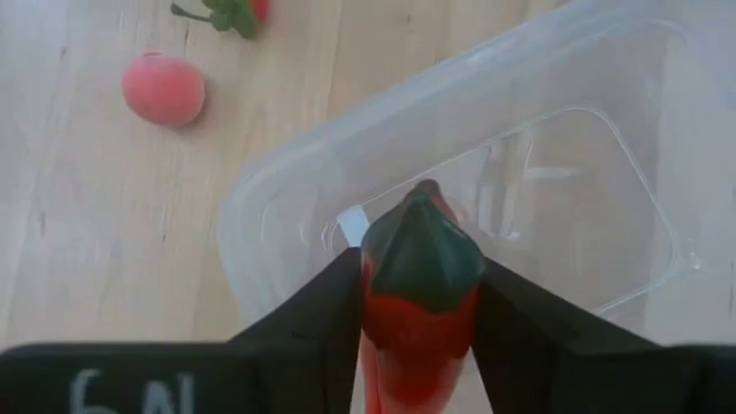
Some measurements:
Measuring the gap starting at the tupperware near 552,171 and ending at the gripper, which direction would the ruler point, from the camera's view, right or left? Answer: left
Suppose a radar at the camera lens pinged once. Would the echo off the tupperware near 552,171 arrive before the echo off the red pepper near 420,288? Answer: no
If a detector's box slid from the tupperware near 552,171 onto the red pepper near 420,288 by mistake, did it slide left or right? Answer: left
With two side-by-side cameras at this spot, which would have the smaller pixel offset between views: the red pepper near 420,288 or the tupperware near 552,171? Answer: the tupperware
